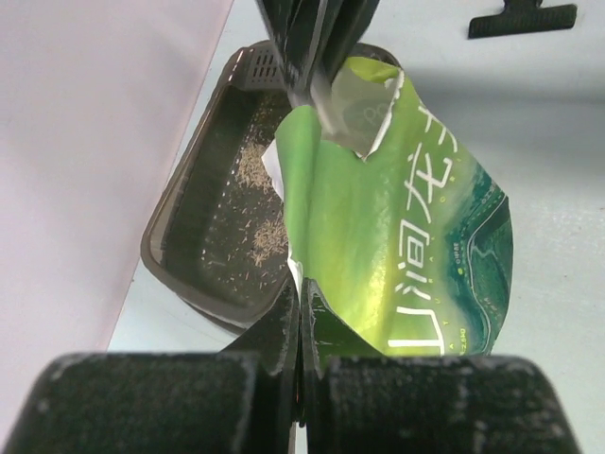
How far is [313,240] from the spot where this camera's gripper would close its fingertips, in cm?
1.5

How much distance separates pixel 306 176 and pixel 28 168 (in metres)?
0.478

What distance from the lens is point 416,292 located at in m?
0.213

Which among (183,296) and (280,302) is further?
(183,296)

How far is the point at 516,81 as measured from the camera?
0.393 metres

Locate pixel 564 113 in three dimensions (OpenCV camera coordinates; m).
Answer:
(0.258, -0.116, 0.364)

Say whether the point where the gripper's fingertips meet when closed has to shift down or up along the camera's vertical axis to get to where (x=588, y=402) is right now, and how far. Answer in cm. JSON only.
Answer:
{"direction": "down", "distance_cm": 12.7}

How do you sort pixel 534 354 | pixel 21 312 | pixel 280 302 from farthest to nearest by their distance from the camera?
pixel 21 312
pixel 534 354
pixel 280 302

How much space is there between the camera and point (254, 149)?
541 mm

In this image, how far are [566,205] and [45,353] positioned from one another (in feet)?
2.242

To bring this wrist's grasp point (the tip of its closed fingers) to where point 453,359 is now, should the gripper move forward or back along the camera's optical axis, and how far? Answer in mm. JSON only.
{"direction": "back", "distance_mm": 115}

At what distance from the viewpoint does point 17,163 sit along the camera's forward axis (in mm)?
452

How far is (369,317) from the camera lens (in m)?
0.182

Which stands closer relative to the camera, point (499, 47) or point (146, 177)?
point (499, 47)

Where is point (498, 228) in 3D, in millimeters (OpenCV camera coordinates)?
(145, -1, 277)

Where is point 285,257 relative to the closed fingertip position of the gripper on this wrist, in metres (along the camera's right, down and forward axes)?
(-0.024, 0.018, 0.325)

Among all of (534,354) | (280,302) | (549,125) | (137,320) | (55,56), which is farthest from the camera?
(137,320)

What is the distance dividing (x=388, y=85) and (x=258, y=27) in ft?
1.577

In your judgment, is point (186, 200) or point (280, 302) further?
point (186, 200)

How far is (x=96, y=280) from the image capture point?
1.870ft

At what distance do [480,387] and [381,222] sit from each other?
166mm

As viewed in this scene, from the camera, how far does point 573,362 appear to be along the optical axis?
317 mm

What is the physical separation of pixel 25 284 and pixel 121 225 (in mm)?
148

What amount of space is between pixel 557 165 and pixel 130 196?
1.876 feet

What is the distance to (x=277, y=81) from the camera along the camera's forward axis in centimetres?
45.7

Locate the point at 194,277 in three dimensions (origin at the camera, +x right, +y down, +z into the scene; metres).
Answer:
(-0.151, 0.064, 0.501)

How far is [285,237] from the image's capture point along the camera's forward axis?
0.480 m
